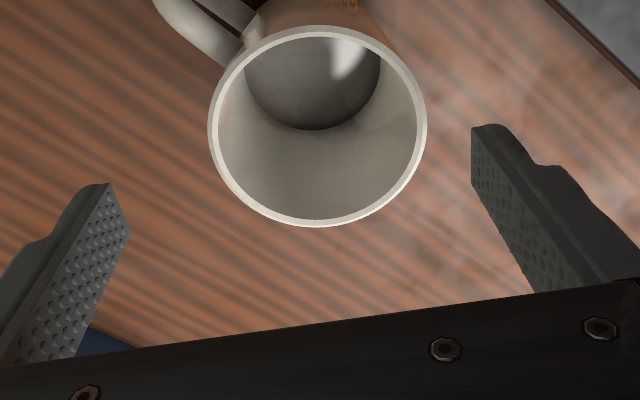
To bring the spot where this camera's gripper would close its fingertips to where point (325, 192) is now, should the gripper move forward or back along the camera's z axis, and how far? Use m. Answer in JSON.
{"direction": "forward", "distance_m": 0.051}

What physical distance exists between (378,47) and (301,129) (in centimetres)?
10.5

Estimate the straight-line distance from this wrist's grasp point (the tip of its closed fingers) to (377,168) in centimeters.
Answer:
5.7

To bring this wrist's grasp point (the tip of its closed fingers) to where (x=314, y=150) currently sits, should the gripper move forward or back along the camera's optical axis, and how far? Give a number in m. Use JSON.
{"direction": "forward", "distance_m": 0.083}

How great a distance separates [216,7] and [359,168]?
8.8 centimetres

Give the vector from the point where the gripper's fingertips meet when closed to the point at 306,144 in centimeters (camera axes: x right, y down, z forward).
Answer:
(0.2, -2.1, 8.8)

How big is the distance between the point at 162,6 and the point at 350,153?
102 millimetres

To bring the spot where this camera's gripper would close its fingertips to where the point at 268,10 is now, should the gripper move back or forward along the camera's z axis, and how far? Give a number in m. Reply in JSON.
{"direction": "forward", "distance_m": 0.042}

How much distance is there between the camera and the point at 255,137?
23.1 centimetres

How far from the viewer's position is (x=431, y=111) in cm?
26.9

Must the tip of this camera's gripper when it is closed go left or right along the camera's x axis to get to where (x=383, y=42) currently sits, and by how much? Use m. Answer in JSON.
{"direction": "right", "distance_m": 0.029}

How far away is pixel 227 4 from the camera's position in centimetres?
21.4

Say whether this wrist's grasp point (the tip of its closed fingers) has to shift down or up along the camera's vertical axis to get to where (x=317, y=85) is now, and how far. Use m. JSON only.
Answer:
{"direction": "up", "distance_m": 0.050}

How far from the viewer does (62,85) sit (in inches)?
10.04

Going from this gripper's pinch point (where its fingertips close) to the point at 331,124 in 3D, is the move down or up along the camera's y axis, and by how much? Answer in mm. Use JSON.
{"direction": "up", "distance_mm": 33}

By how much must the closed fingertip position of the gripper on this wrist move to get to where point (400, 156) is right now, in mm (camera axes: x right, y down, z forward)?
(39, -11, 34)

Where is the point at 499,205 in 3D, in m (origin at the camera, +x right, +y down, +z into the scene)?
(0.048, 0.001, 0.140)

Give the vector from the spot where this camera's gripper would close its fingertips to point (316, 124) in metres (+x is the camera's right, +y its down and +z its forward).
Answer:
(0.007, -0.033, 0.100)

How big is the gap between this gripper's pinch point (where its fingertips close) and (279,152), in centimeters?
7.5

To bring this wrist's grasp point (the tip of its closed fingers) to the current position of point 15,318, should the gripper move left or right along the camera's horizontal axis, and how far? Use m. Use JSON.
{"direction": "left", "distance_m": 0.056}
